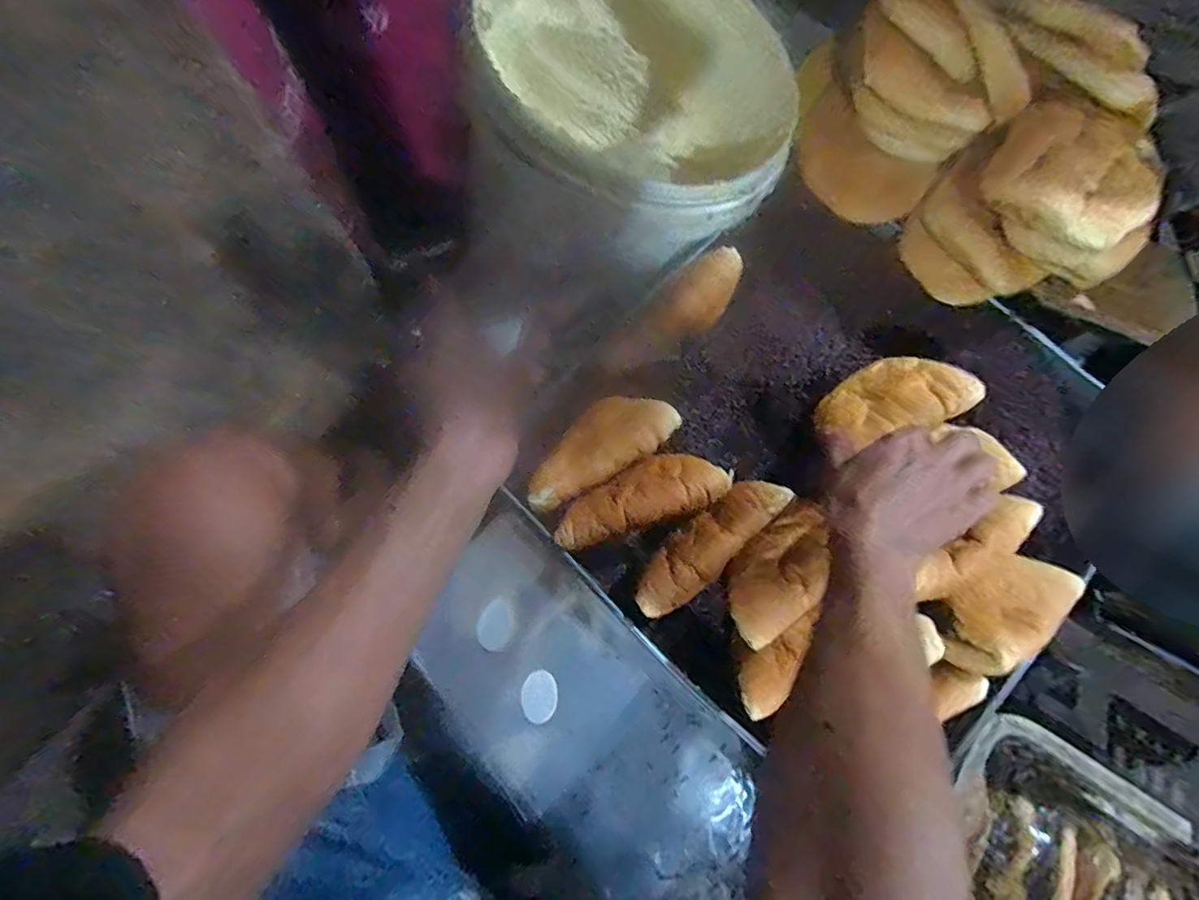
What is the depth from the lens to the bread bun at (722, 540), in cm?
43.6
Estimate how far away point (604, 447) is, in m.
0.460
